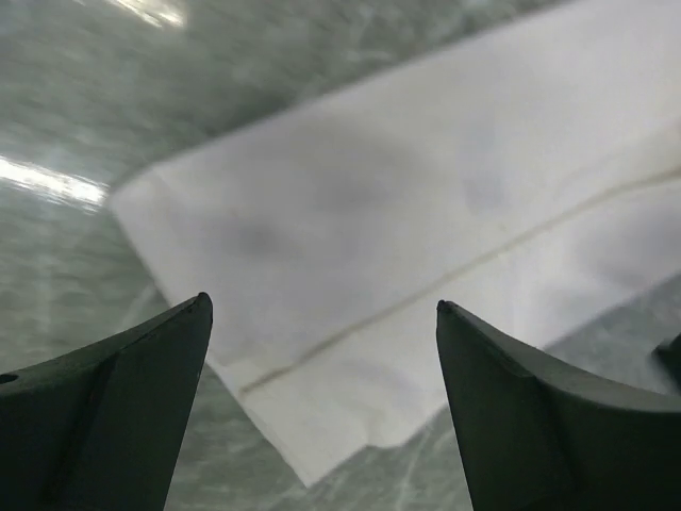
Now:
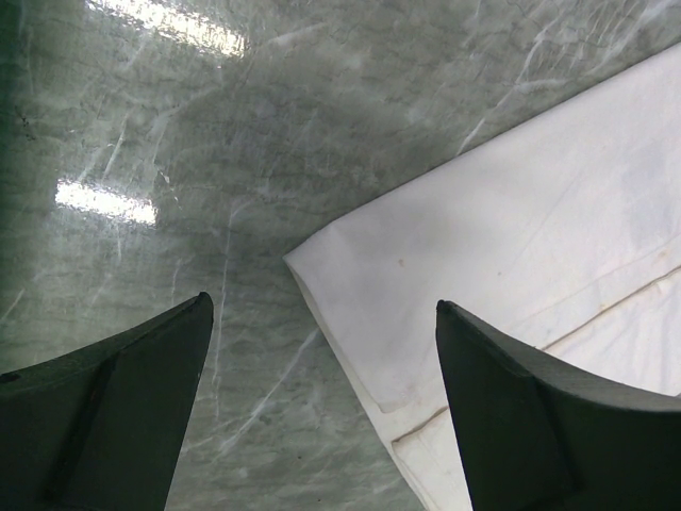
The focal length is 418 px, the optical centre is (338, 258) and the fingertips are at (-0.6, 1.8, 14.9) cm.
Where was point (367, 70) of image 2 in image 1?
[191, 26]
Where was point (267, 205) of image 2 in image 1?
[87, 154]
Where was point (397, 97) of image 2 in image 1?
[224, 56]
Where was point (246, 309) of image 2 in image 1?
[74, 259]
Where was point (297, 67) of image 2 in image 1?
[114, 18]
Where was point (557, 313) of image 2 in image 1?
[404, 277]
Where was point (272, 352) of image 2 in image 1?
[107, 306]
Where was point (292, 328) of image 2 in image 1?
[125, 282]
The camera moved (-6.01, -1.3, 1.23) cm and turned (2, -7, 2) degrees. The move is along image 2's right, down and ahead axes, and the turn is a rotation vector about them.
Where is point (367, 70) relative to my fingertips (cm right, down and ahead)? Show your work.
In image 1: (191, 26)
Lens distortion: small
With the camera's turn undone = (191, 26) rotated by (-2, 7, -2) degrees = (241, 56)
Shift in x = 241 − 367 = -126 px
Pixels from centre = 241 − 338 = -97 px
Depth = (focal length × move right − pixels from centre × move ahead) / shift = (418 × (-6.01) − (-97) × 1.23) / (-126) = (-2512.18 − (-119.31)) / (-126) = -2392.87 / (-126) = 19.0 cm
Right of the camera = (x − centre x) × depth / focal length = (367 − 338) × 19.0 / 418 = 1.3 cm
Down from the camera = (y − centre y) × depth / focal length = (70 − 258) × 19.0 / 418 = -8.5 cm
Offset = (right, down, depth) − fingertips = (1.3, -8.5, 19.0) − (-0.6, 1.8, 14.9) = (1.9, -10.3, 4.1) cm
Between the fingers? no
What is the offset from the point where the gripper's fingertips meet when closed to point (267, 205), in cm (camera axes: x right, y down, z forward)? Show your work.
In image 1: (87, 154)
Lens distortion: small
With the camera's turn undone = (87, 154) rotated by (-2, 7, -2) degrees = (151, 183)
Shift in x = 151 − 267 = -116 px
Pixels from centre = 151 − 338 = -187 px
Depth = (focal length × move right − pixels from centre × move ahead) / shift = (418 × (-6.01) − (-187) × 1.23) / (-116) = (-2512.18 − (-230.01)) / (-116) = -2282.17 / (-116) = 19.7 cm
Right of the camera = (x − centre x) × depth / focal length = (267 − 338) × 19.7 / 418 = -3.3 cm
Down from the camera = (y − centre y) × depth / focal length = (205 − 258) × 19.7 / 418 = -2.5 cm
Offset = (right, down, depth) − fingertips = (-3.3, -2.5, 19.7) − (-0.6, 1.8, 14.9) = (-2.7, -4.3, 4.8) cm
Between the fingers? no
